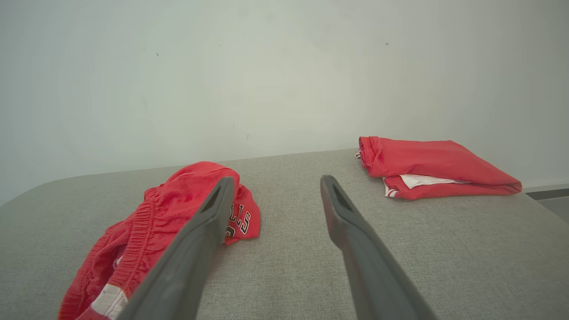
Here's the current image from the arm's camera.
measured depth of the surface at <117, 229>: 0.215 m
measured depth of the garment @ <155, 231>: 0.213 m
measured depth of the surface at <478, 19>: 0.484 m
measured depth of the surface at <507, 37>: 0.495 m
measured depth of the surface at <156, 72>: 0.561 m
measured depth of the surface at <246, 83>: 0.569 m
